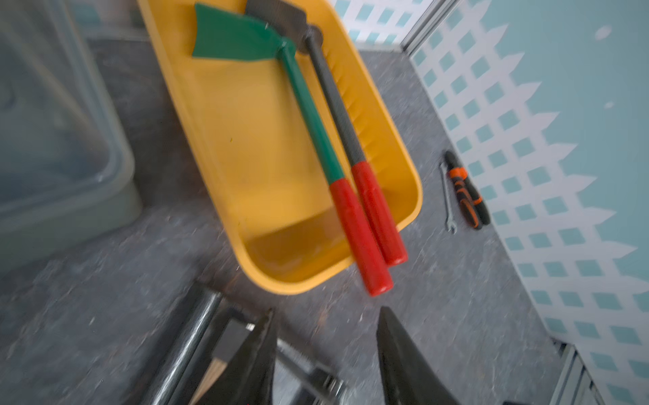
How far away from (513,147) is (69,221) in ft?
2.146

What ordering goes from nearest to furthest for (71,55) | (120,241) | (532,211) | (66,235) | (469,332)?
(71,55)
(66,235)
(120,241)
(469,332)
(532,211)

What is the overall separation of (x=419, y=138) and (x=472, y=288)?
0.923 feet

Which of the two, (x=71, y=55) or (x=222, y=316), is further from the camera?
(x=222, y=316)

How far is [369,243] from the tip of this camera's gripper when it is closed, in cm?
12.7

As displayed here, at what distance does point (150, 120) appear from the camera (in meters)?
0.254

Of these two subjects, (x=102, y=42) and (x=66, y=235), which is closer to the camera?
(x=66, y=235)

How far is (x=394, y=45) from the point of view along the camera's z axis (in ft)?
1.862

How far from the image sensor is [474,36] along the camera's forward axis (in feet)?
1.573

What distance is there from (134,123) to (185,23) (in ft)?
0.440

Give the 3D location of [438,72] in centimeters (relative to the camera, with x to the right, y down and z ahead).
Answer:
(27.5, -28.8, 55.8)

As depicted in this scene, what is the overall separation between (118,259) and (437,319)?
1.333 feet

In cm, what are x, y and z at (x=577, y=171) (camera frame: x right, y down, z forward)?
(45.2, -4.3, 40.7)

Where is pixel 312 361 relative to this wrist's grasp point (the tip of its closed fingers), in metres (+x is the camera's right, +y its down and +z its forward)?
(-0.016, 0.122, 0.158)

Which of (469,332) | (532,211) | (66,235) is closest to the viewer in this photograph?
(66,235)

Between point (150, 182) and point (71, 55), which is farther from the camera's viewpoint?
point (150, 182)

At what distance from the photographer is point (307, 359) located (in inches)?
9.94

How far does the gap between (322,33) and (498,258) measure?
52.0cm

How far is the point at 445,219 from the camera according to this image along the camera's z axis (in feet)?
1.397

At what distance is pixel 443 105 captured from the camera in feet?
1.870

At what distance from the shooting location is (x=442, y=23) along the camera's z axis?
1.707 feet

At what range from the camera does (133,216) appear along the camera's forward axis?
0.202 m

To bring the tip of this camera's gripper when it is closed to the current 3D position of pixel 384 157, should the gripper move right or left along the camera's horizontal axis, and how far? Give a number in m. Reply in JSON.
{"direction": "right", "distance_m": 0.090}

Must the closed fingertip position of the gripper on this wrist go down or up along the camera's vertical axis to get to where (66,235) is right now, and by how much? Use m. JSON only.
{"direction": "up", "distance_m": 0.025}

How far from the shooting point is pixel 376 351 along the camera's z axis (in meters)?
0.290

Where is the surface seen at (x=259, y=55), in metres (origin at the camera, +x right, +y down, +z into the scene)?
(-0.098, -0.195, 0.333)

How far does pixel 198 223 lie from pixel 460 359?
1.344ft
